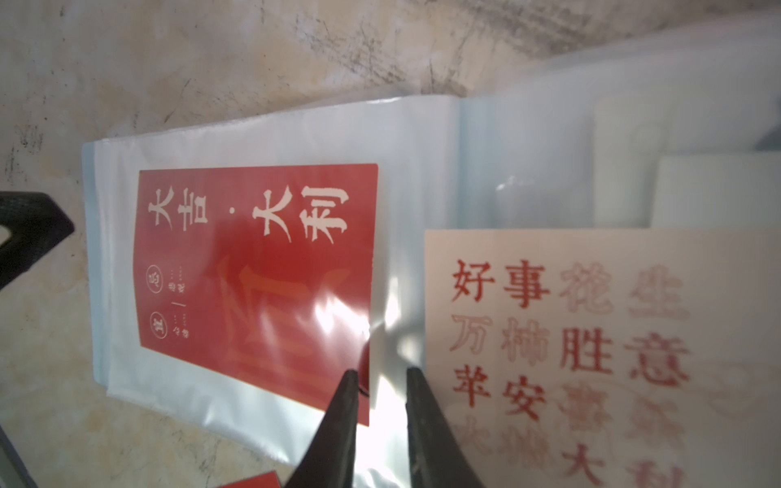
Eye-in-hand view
If the robot picked up the red card seen at [253, 255] and carried it to the white card seen at [603, 360], would that object end up farther from the camera or closer to it than where it started? Closer
relative to the red card seen at [253, 255], is the white card seen at [603, 360] down or up in the photo Down
in this photo, which way does the red card seen at [253, 255] have to slide to end up at the white card seen at [603, 360]: right or left? Right
